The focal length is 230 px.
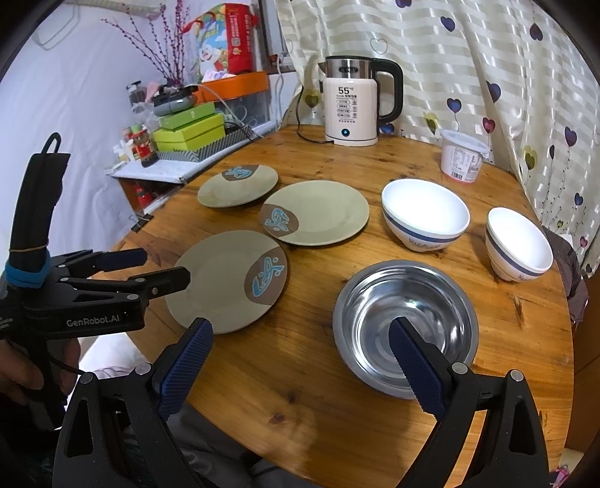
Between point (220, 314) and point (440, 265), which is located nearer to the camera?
point (220, 314)

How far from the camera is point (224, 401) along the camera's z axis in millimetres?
167

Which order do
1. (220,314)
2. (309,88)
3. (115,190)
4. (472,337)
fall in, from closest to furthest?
(472,337) → (220,314) → (309,88) → (115,190)

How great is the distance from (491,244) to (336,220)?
0.675 ft

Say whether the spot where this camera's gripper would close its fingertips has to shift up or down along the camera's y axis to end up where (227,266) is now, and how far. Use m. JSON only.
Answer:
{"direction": "up", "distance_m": 0.023}

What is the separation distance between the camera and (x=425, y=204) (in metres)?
0.26

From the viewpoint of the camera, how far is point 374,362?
177 mm

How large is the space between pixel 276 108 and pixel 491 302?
0.91m

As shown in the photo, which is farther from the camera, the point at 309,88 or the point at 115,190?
the point at 115,190

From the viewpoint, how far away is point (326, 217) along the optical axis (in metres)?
0.31

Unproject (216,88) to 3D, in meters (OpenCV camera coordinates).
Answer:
(-0.272, -0.547, 0.575)

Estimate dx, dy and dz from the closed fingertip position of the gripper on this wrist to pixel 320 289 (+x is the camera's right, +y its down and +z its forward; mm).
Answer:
(21, 0, 113)

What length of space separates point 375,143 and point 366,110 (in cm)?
10.3

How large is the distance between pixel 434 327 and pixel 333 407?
0.12 m

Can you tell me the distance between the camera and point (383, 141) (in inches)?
21.53

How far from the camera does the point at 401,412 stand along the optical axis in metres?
0.14

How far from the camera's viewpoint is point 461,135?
36.4 cm

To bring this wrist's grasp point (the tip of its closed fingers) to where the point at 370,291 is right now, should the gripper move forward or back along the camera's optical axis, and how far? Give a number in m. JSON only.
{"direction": "forward", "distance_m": 0.074}

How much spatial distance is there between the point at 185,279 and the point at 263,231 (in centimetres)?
17.0

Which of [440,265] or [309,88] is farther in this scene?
[309,88]

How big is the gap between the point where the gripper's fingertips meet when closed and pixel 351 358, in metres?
0.05

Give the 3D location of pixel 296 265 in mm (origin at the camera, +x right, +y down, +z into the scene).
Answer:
(-4, 13, 268)

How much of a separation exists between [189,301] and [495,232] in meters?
0.36

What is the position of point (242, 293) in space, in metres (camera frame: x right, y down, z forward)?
(-0.062, 0.042, 0.244)

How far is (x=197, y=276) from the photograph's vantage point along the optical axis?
26.6 cm

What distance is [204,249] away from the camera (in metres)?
0.29

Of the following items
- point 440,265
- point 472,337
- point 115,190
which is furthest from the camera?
point 115,190
